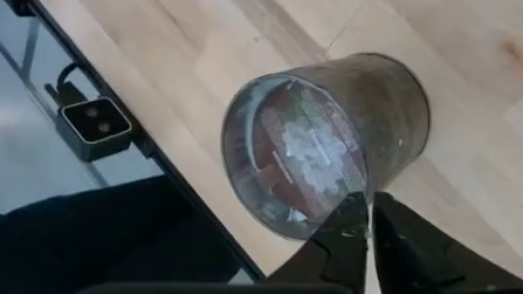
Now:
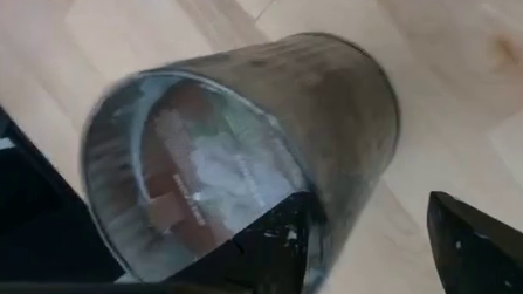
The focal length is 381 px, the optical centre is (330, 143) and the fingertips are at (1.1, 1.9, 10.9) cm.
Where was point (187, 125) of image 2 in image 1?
[279, 116]
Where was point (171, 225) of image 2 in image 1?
[272, 187]
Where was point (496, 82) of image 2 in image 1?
[506, 75]
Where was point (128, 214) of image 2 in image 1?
[247, 179]
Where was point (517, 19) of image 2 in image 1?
[516, 27]
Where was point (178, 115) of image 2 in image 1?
[273, 110]
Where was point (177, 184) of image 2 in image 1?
[275, 158]
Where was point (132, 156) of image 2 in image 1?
[247, 141]
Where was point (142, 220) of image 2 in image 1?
[255, 185]
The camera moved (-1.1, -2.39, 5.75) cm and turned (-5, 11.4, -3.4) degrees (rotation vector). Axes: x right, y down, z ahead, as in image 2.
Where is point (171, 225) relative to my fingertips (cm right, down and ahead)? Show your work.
In image 1: (272, 187)
Lens distortion: small
Without the rotation = (272, 187) rotated by (5, -11.4, 3.4) degrees = (190, 149)
Parallax in y = 149 - 225 = -76 px
Pixels from centre = 149 - 143 = 6 px
Depth = (focal length · move down - pixels from centre · move ahead) / parallax = (381 · (-2.39) - 6 · 5.75) / (-76) = (-910.59 - 34.5) / (-76) = -945.09 / (-76) = 12.4 cm
Right of the camera = (x - centre x) · depth / focal length = (171 - 330) · 12.4 / 381 = -5.2 cm
Down from the camera = (y - centre y) · depth / focal length = (225 - 143) · 12.4 / 381 = 2.7 cm
From the fingertips = (right, down, depth) - fingertips = (-5.2, 2.7, 12.4) - (1.1, 1.9, 10.9) = (-6.3, 0.8, 1.5) cm
Between the fingers? no
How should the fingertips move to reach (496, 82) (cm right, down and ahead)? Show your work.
In image 1: (506, 75)
Lens distortion: small
Without the rotation = (506, 75) rotated by (5, -11.4, 3.4) degrees = (427, 54)
Parallax in x = 427 - 496 = -69 px
Pixels from centre = 427 - 330 = 97 px
Depth = (focal length · move right - pixels from centre · move ahead) / parallax = (381 · (-1.1) - 97 · 5.75) / (-69) = (-419.1 - 557.75) / (-69) = -976.85 / (-69) = 14.2 cm
Right of the camera = (x - centre x) · depth / focal length = (496 - 330) · 14.2 / 381 = 6.2 cm
Down from the camera = (y - centre y) · depth / focal length = (82 - 143) · 14.2 / 381 = -2.3 cm
From the fingertips = (right, down, depth) - fingertips = (6.2, -2.3, 14.2) - (1.1, 1.9, 10.9) = (5.1, -4.2, 3.3) cm
Between the fingers? no
